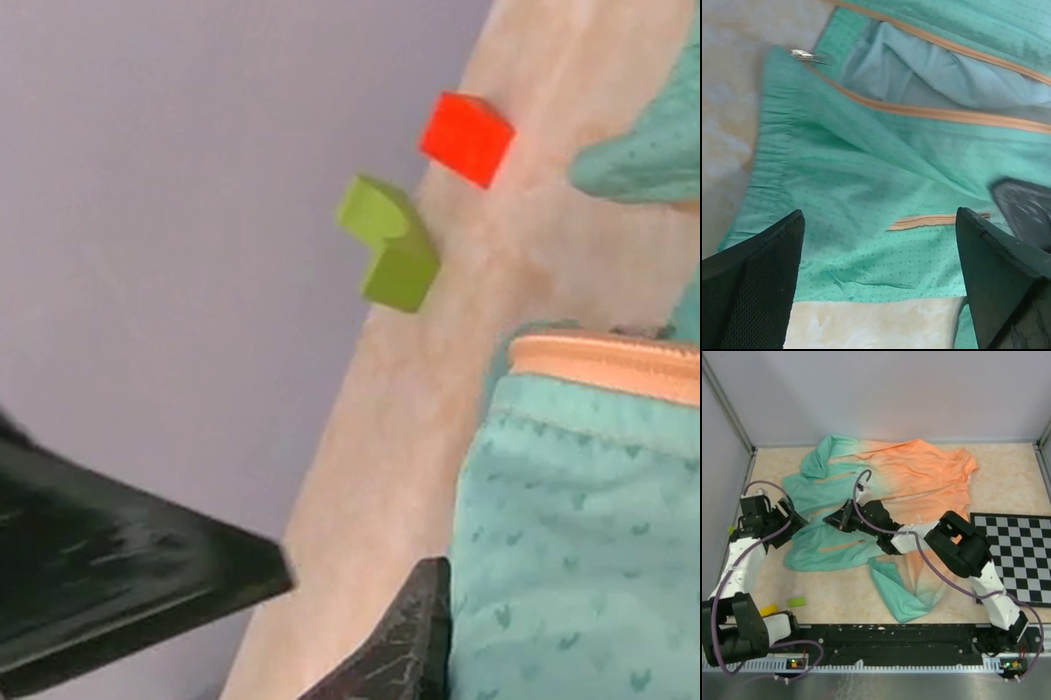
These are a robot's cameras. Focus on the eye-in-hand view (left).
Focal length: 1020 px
**To pick up the red block located at 464,137, how wide is it across?**
3.4 cm

